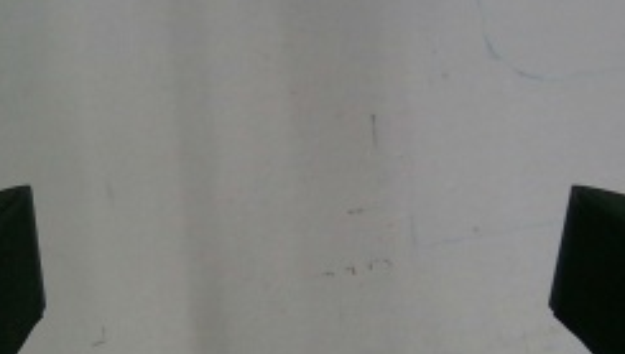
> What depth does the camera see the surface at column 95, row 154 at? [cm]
About 23.3 centimeters
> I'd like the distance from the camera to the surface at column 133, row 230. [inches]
About 9.3 inches
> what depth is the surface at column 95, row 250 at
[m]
About 0.233 meters
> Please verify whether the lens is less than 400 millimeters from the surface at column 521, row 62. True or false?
True
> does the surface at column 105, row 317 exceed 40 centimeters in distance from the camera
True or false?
False
